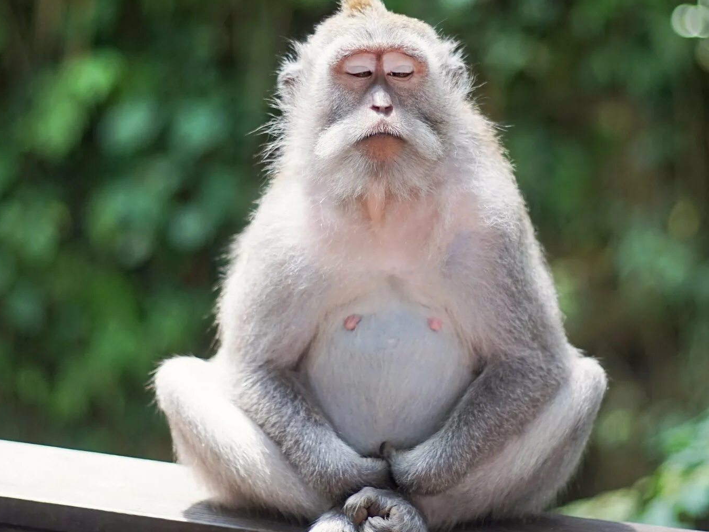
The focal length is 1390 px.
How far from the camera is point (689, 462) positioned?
128 inches

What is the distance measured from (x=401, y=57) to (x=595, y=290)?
9.84ft

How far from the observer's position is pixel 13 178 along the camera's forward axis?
5037 millimetres

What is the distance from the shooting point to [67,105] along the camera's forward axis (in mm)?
4817

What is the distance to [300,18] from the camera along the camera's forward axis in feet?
16.4

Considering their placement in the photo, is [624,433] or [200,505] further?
[624,433]

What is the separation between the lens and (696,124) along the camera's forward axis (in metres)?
4.85

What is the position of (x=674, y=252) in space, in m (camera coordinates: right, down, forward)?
(1.09, -0.05, 4.74)

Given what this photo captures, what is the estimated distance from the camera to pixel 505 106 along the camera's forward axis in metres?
4.91

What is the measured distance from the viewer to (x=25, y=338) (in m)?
5.16

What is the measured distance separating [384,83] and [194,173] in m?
2.78

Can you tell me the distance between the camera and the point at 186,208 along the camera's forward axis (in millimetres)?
4940

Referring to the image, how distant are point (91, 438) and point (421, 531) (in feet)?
11.0

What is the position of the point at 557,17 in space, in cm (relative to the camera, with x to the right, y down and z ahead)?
(71, -87, 481)

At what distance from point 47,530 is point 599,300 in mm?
3307

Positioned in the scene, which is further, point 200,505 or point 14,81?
point 14,81

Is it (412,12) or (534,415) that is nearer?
(534,415)

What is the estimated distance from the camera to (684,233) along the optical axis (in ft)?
16.1

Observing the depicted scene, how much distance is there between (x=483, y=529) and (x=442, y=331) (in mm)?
339

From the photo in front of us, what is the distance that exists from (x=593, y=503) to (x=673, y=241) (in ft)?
4.10

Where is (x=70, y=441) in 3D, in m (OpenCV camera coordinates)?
(-1.04, 0.64, 5.19)
